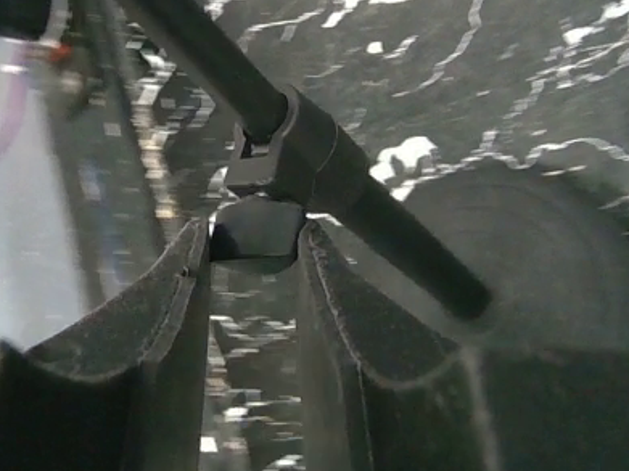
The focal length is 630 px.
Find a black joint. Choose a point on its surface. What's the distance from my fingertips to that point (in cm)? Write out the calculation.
Where the fingertips would meet: at (255, 235), depth ≈ 14.9 cm
Black joint: at (312, 164), depth ≈ 14.8 cm
Ahead = object depth − fingertip depth = 14.8 − 14.9 = -0.1 cm
Right of the fingertips ≈ 1.4 cm
Down from the fingertips ≈ -1.7 cm
Distance = √(ahead² + right² + down²) = √((-0.1)² + 1.4² + (-1.7)²) = 2.2 cm
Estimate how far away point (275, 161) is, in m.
0.14
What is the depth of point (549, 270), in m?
0.24
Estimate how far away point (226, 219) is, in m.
0.14
